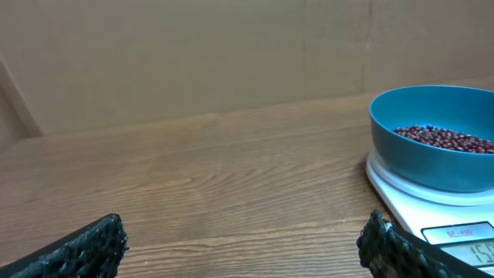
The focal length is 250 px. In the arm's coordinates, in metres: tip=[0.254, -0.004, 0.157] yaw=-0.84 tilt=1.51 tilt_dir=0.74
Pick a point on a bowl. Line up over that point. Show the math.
Bowl: at (436, 162)
Where the gripper would land: below the image
Gap right in the image: about 0.171 m
Gap up in the image: about 0.130 m
Image right, in the arm's axes = (cos(yaw), sin(yaw)) = (cos(-0.84), sin(-0.84)) = (0.667, -0.745)
Image up, in the arm's axes = (-sin(yaw), cos(yaw)) = (0.745, 0.667)
Move = gap right * image right + gap up * image up = 0.171 * (0.667, -0.745) + 0.130 * (0.745, 0.667) = (0.211, -0.041) m
Goal = tip + move = (0.254, -0.004) + (0.211, -0.041) = (0.465, -0.045) m
Distance to move = sqrt(0.211^2 + (-0.041)^2) = 0.215 m
Already lined up (within 0.02 m)? 0.215 >= 0.02, so no
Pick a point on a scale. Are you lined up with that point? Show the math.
Scale: at (421, 207)
Where the gripper would land: below the image
Gap right in the image: about 0.173 m
Gap up in the image: about 0.133 m
Image right, in the arm's axes = (cos(yaw), sin(yaw)) = (cos(-0.84), sin(-0.84)) = (0.667, -0.745)
Image up, in the arm's axes = (-sin(yaw), cos(yaw)) = (0.745, 0.667)
Move = gap right * image right + gap up * image up = 0.173 * (0.667, -0.745) + 0.133 * (0.745, 0.667) = (0.214, -0.040) m
Goal = tip + move = (0.254, -0.004) + (0.214, -0.040) = (0.468, -0.044) m
Distance to move = sqrt(0.214^2 + (-0.040)^2) = 0.218 m
Lined up (within 0.02 m)? 0.218 >= 0.02, so no
